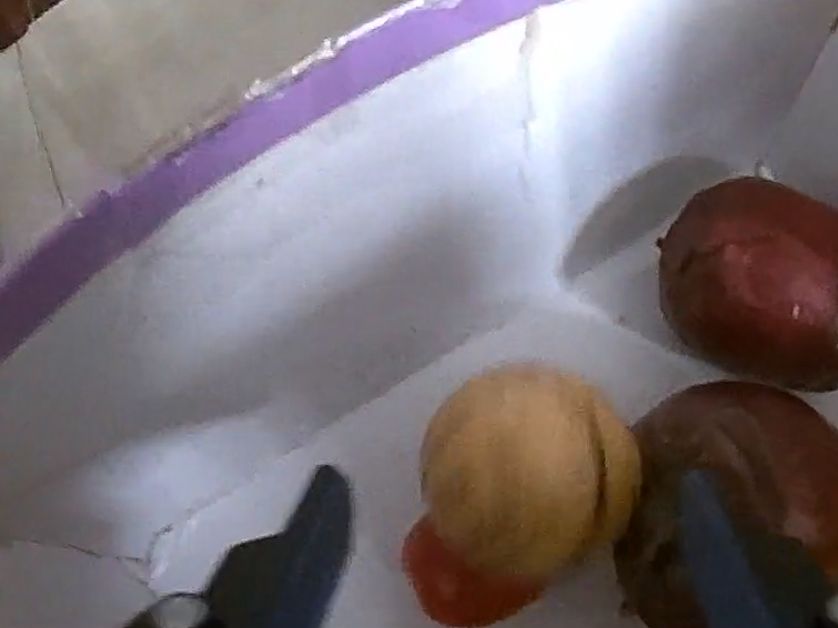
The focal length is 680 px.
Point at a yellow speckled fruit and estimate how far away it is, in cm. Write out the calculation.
Location: (532, 463)
Opposite edges: (431, 518), (622, 420)
Span in pixels = √((622 − 431)² + (518 − 420)²) = 215 px
Actual span ≈ 4.4 cm
Depth = focal length × actual span ÷ span in pixels = 680 × 4.4 ÷ 215 = 13.9 cm
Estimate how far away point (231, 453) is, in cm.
16.7
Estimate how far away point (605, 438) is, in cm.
13.6
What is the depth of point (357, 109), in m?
0.11
